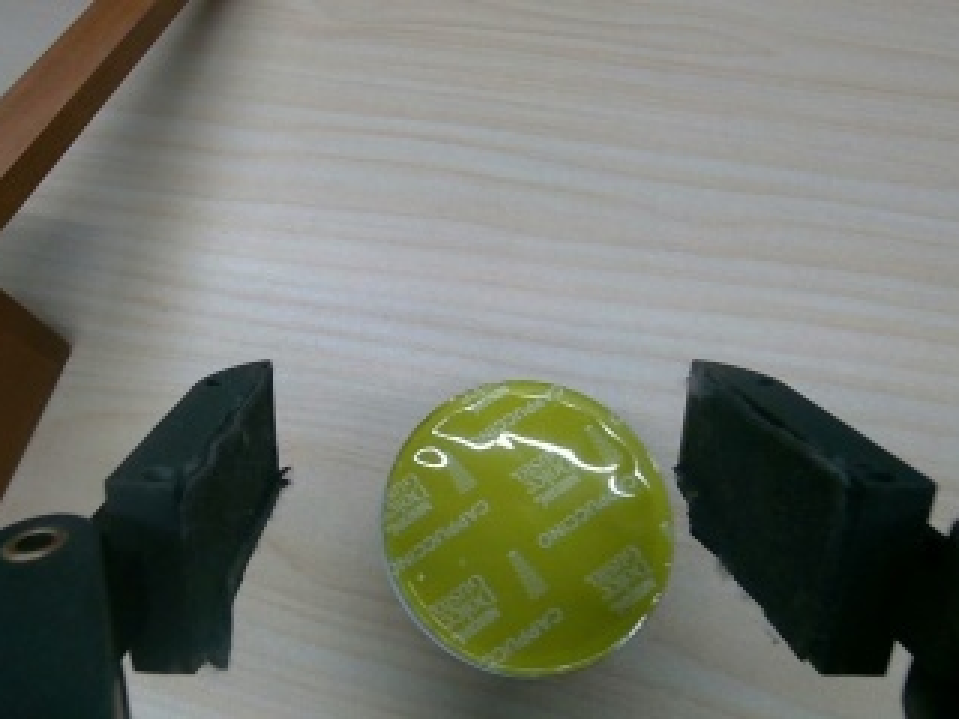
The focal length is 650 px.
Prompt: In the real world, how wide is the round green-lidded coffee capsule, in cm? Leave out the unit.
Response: 5

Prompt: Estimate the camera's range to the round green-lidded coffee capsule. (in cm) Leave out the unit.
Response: 11

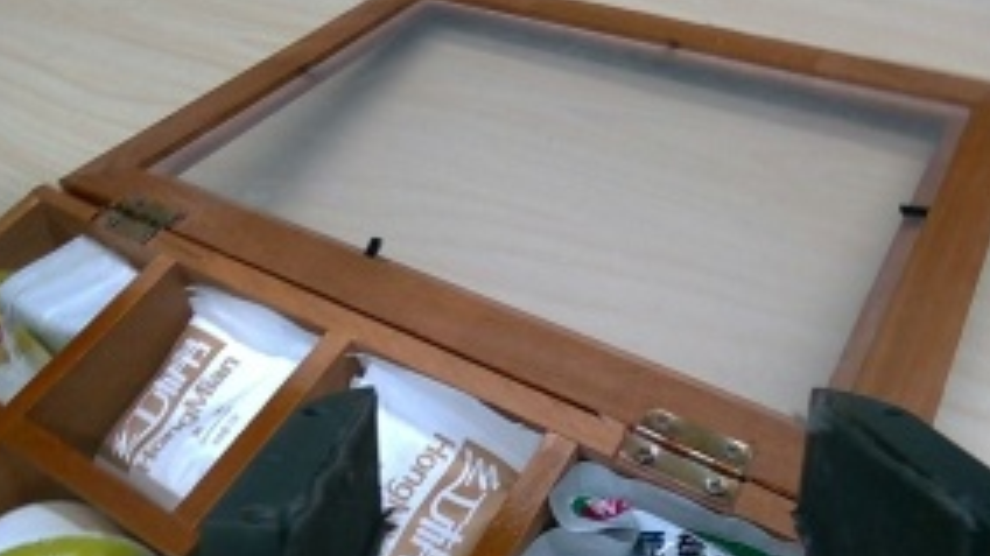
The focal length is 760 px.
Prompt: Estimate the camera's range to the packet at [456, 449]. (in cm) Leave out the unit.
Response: 18

